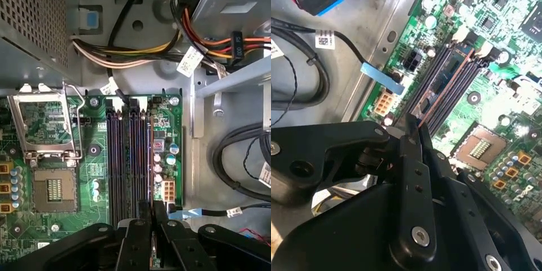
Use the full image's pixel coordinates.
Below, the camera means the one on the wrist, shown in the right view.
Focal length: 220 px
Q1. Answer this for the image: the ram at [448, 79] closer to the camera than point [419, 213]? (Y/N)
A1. N

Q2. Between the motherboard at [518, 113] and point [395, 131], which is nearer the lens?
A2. The closer one is point [395, 131].

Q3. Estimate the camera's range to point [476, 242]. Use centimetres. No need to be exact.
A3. The depth is 7 cm.

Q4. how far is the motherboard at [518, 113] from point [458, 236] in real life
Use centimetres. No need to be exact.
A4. Around 16 cm.

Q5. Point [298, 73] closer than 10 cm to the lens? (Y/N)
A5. N

